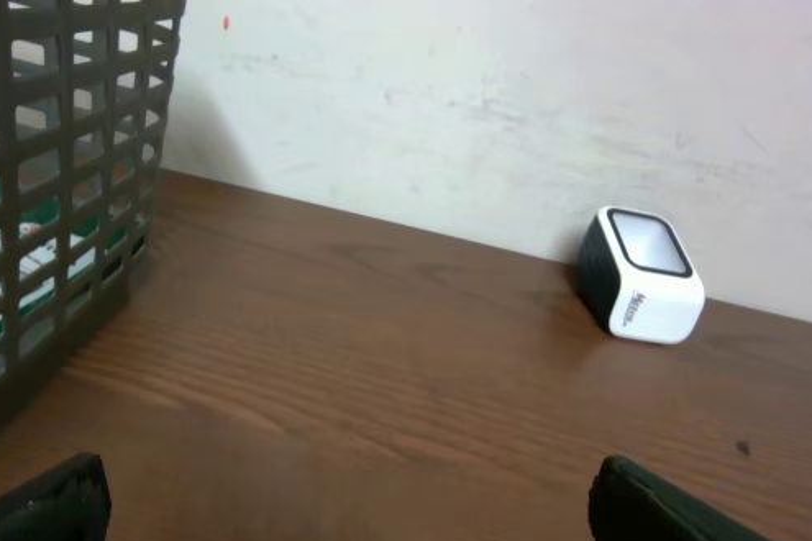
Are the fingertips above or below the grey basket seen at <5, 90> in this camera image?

below

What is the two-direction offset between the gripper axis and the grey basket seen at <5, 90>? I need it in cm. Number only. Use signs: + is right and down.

-12.9, -5.5

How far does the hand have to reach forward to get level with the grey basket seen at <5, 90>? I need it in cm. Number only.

13.9

